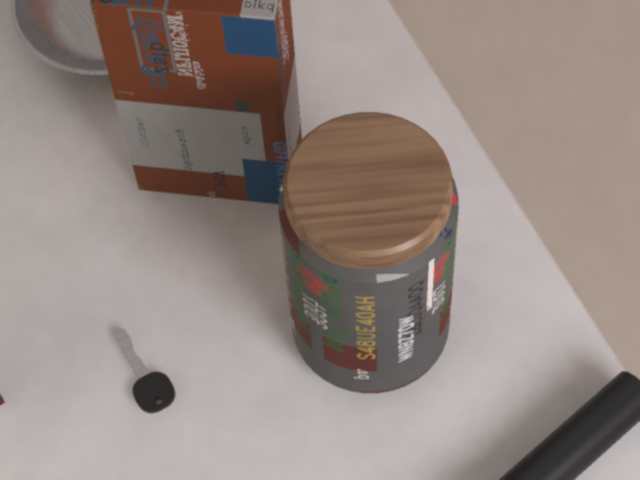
- What depth would a depth sensor at the camera report for the key at (146,380)?
- 833 mm
- What depth would a depth sensor at the camera report for the jar at (369,250)?
- 700 mm
- What depth would a depth sensor at the camera report for the surface at (630,52)?
- 1923 mm
- What depth would a depth sensor at the camera report for the box at (204,93)?
- 798 mm
- What depth would a depth sensor at the camera report for the surface at (443,274)?
- 748 mm
- What depth would a depth sensor at the camera report for the surface at (394,85)?
- 921 mm
